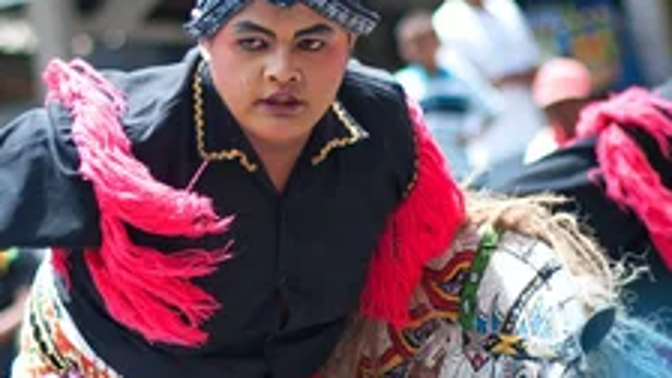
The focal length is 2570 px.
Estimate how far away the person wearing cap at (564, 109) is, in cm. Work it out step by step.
Endpoints: (556, 56), (546, 156)
Physical size ≈ 22.8 cm
Apparent size = √((556 - 546)² + (156 - 56)²) = 100 px
Depth = focal length × physical size / apparent size = 2570 × 22.8 / 100 = 586.0 cm
